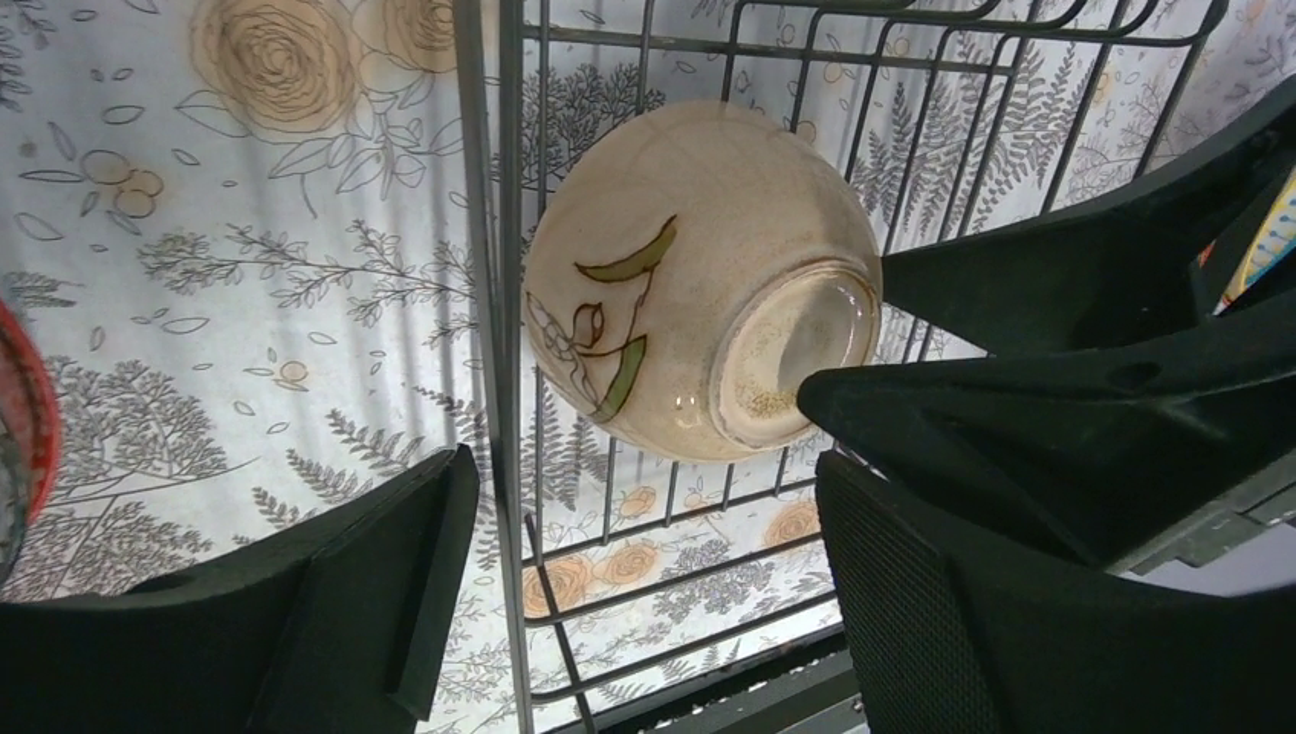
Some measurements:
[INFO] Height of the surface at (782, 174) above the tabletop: 7.5cm.
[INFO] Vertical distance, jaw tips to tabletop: 10.6cm.
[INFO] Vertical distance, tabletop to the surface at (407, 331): 0.0cm.
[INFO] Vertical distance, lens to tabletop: 21.2cm.
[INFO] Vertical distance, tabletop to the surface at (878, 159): 0.0cm.
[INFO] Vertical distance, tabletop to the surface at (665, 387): 8.6cm.
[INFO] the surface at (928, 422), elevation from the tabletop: 12.6cm.
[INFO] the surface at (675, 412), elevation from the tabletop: 8.7cm.
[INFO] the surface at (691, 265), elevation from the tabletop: 8.2cm.
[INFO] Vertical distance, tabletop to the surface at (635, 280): 7.5cm.
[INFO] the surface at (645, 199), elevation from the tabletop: 6.6cm.
